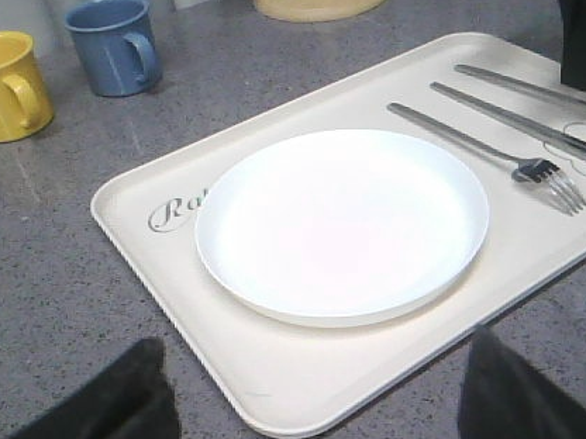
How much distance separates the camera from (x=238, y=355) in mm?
379

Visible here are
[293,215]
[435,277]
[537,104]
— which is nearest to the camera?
[435,277]

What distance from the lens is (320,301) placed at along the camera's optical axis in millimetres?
398

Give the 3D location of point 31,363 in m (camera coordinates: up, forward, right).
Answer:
(-0.081, 0.398, -0.147)

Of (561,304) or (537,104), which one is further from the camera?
(537,104)

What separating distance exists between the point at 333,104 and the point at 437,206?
0.545ft

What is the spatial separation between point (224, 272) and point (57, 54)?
16.60 inches

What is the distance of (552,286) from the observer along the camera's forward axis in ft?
1.280

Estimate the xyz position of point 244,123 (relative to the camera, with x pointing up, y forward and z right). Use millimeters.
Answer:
(76, 546, -38)

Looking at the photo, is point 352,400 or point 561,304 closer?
point 352,400

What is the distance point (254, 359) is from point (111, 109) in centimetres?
33.3

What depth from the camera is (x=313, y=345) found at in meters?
0.377

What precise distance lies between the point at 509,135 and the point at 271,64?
0.248m

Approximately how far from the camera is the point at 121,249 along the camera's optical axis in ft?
1.455

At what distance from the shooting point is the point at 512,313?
0.379 m

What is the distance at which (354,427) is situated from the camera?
13.24 inches

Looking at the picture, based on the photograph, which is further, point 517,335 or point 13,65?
point 13,65

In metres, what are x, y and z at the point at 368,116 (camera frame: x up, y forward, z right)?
(0.083, 0.555, 0.061)

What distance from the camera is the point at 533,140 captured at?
501 millimetres

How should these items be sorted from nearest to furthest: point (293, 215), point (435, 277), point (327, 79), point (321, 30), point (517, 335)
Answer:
point (517, 335) → point (435, 277) → point (293, 215) → point (327, 79) → point (321, 30)

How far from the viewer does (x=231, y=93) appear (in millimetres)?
619

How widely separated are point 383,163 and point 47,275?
0.238 m

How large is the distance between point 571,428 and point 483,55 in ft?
1.874
